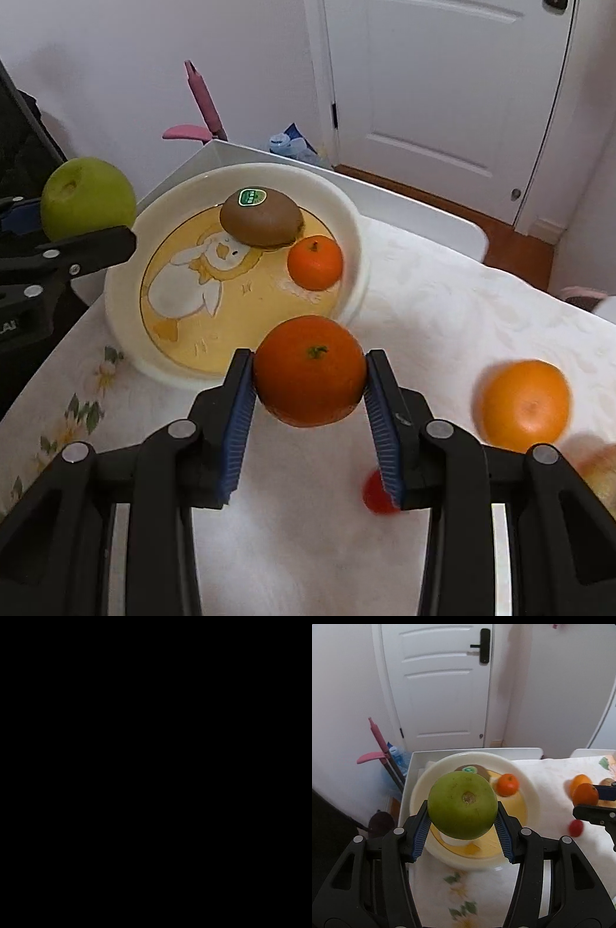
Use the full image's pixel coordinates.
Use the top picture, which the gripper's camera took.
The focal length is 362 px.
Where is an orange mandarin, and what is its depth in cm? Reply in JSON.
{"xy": [311, 369], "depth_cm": 9.8}
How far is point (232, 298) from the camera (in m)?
0.261
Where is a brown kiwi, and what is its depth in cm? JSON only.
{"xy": [260, 219], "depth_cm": 26.1}
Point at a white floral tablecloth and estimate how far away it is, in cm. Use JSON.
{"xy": [453, 315], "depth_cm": 23.5}
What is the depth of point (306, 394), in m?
0.097
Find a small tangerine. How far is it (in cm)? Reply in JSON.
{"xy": [315, 263], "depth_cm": 23.9}
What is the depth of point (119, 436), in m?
0.210
